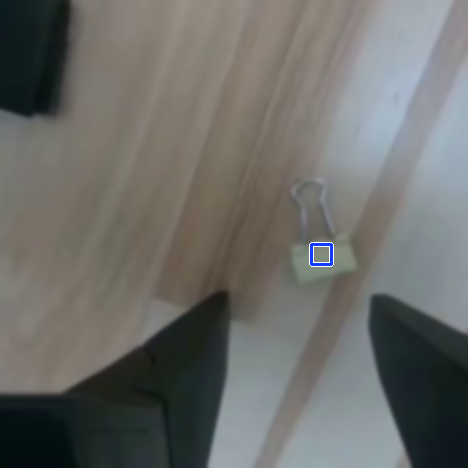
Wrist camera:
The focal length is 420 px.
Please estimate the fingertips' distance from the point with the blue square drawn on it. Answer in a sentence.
The separation between the fingertips and the point with the blue square drawn on it measures 1.5 cm.

